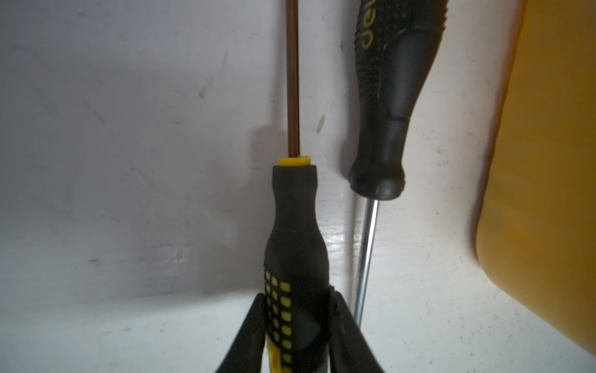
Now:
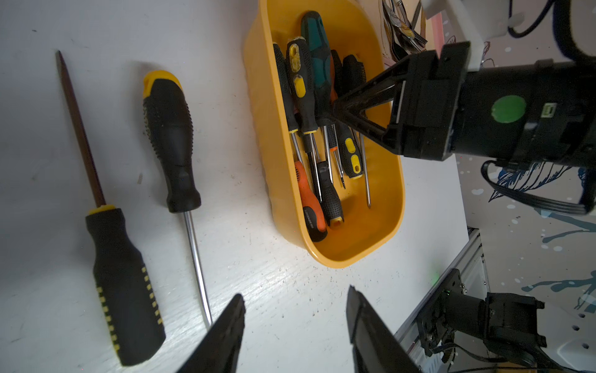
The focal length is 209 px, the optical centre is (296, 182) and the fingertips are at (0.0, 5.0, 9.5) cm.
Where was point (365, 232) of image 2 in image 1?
out of view
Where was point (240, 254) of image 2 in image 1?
[410, 269]
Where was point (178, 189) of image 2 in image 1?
[379, 160]
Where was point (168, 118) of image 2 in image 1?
[418, 10]
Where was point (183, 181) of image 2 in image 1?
[391, 149]
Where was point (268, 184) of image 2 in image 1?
[490, 175]
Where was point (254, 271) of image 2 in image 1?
[418, 296]
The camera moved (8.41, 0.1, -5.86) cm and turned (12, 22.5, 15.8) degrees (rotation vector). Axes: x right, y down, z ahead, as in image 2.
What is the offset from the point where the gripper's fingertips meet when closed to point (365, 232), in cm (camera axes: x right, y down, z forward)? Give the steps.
In image 1: out of view, so can't triangulate
Depth by eye ~ 23.9 cm
Right of the camera ~ 7.8 cm
Down from the camera ~ 5.4 cm
From the fingertips = (right, down, depth) - fingertips = (7.8, 5.4, 23.9) - (0.0, 5.0, 9.5) = (7.8, 0.4, 14.4) cm
If I closed now, would that point be between the fingertips? no
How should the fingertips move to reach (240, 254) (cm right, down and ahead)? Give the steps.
In image 1: (410, 269)
Lens distortion: small
Without the rotation = (410, 269) rotated by (-12, -22.5, -15.8) degrees = (348, 285)
Shift in x = 348 - 240 = 108 px
Pixels from centre = 348 - 296 = 52 px
Depth = (focal length * move right - pixels from centre * move ahead) / shift = (209 * 8.41 - 52 * (-5.86)) / 108 = (1757.69 - (-304.72)) / 108 = 2062.41 / 108 = 19.1 cm
Right of the camera ~ -5.1 cm
Down from the camera ~ 6.1 cm
From the fingertips = (right, down, depth) - fingertips = (-5.1, 6.1, 19.1) - (0.0, 5.0, 9.5) = (-5.1, 1.1, 9.6) cm
If I closed now, would that point be between the fingertips? no
